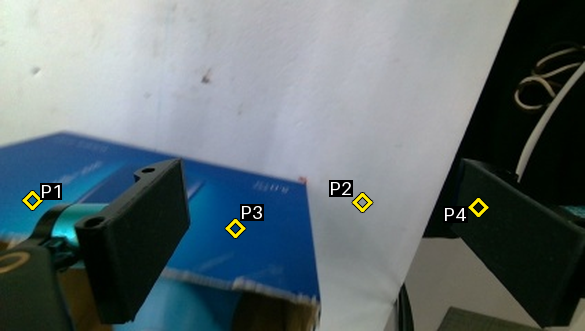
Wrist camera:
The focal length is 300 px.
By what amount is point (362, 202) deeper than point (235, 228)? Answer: It's 0.120 meters deeper.
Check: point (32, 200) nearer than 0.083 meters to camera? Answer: no
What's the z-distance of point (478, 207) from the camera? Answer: About 0.089 meters.
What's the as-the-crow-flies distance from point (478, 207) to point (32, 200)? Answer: It's about 0.221 meters.
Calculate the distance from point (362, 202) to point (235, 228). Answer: Just about 0.164 meters.
